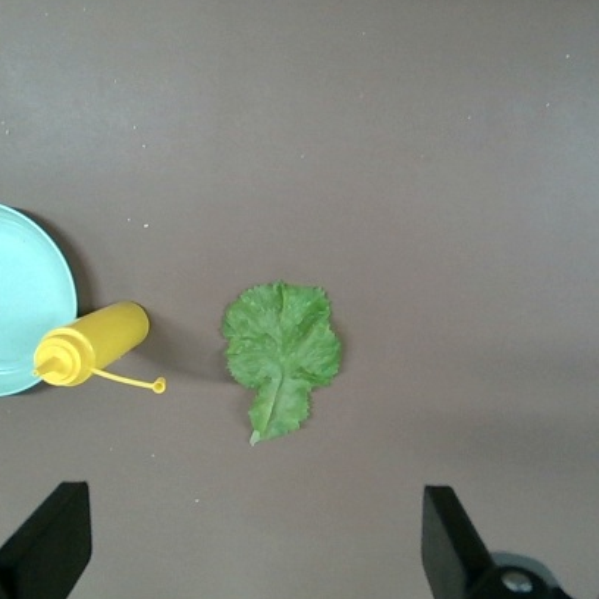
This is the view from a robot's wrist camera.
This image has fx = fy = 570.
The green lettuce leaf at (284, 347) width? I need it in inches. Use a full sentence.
Width-wise, the green lettuce leaf at (284, 347) comes in at 4.3 in.
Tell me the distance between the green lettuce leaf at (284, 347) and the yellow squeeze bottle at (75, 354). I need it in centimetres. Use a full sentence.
The yellow squeeze bottle at (75, 354) lies at a distance from the green lettuce leaf at (284, 347) of about 20.3 cm.
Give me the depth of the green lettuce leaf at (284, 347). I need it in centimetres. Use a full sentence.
The green lettuce leaf at (284, 347) appears at a camera distance of 56.3 cm.
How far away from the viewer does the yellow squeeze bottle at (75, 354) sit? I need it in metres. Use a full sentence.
Relative to the camera, the yellow squeeze bottle at (75, 354) sits at a depth of 0.433 m.
